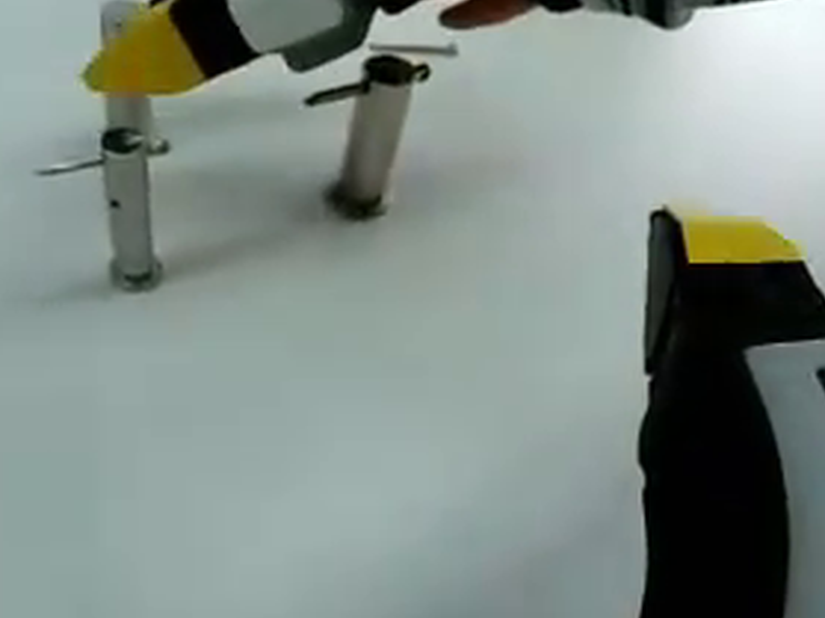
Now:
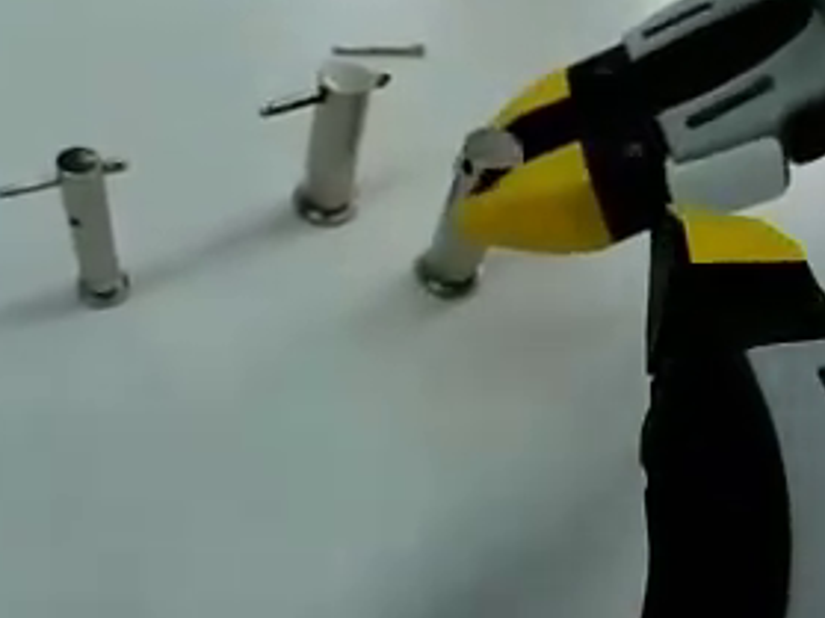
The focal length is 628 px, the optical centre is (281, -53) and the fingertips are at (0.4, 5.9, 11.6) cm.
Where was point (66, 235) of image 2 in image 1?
[104, 216]
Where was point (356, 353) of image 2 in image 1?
[380, 348]
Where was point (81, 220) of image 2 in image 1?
[120, 202]
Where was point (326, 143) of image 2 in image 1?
[366, 136]
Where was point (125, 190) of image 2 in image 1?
[162, 174]
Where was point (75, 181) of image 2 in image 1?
[118, 162]
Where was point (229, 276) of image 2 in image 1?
[263, 264]
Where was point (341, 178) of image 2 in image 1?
[379, 172]
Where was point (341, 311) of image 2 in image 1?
[370, 305]
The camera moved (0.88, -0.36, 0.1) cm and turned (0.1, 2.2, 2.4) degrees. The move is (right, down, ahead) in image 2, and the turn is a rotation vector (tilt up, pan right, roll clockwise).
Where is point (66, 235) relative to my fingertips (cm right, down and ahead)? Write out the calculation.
Match in image 1: (104, 216)
Lens distortion: too large to triangulate
Depth ≈ 20.9 cm
Right of the camera ≈ -8.1 cm
Down from the camera ≈ 10.9 cm
Offset = (right, down, depth) − fingertips = (-8.1, 10.9, 20.9) − (0.4, 5.9, 11.6) = (-8.5, 5.0, 9.3) cm
If I closed now, would that point be between the fingertips? no
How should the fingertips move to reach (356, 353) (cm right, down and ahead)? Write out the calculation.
Match in image 1: (380, 348)
Lens distortion: too large to triangulate
Depth ≈ 17.3 cm
Right of the camera ≈ 2.4 cm
Down from the camera ≈ 13.3 cm
Offset = (right, down, depth) − fingertips = (2.4, 13.3, 17.3) − (0.4, 5.9, 11.6) = (2.0, 7.4, 5.7) cm
If I closed now, would that point be between the fingertips? no
